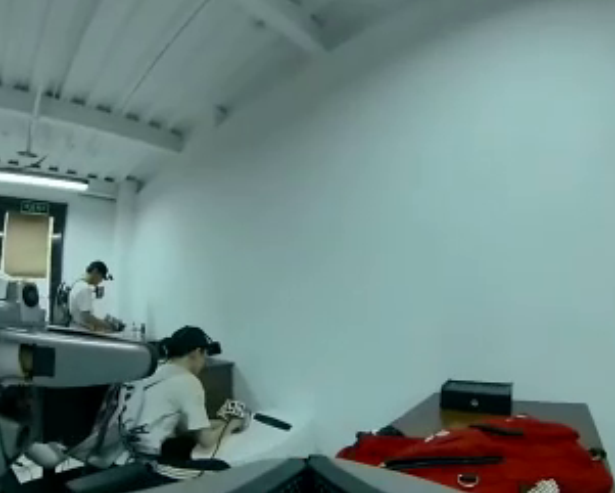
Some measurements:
I want to know how far the backpack at pixel (483, 457) is from the camera. Use a full sentence. Looking through the camera, the backpack at pixel (483, 457) is about 14.2 in away.
What distance separates the point at (166, 316) from the camera? Use a full sentence. Seen from the camera, the point at (166, 316) lies at a depth of 110.8 in.
How far apart, point to point, are the point at (470, 371) and the backpack at pixel (483, 457)? Use a full sentence. The 3D distance between the point at (470, 371) and the backpack at pixel (483, 457) comes to 31.5 in.
The point at (156, 316) and the point at (487, 348): which of them is farther from the lens? Use a full sentence. Of the point at (156, 316) and the point at (487, 348), the more distant from the viewpoint is the point at (156, 316).
I need the actual distance from the point at (301, 219) to the point at (156, 316), not the on-screen one. Use a full sentence. distance from the point at (301, 219) to the point at (156, 316) is roughly 83.2 in
Depth reading at the point at (569, 481)? Use a full sentence. Looking through the camera, the point at (569, 481) is about 10.6 in away.
Taking depth into account, what's the distance between the point at (166, 316) and the point at (444, 250)? Use a full sentence. Measured point to point, the point at (166, 316) and the point at (444, 250) are 102.1 in apart.
How far is the point at (301, 219) from where the picture was taken? Use a full sentence. The camera sees the point at (301, 219) at a depth of 70.7 in.
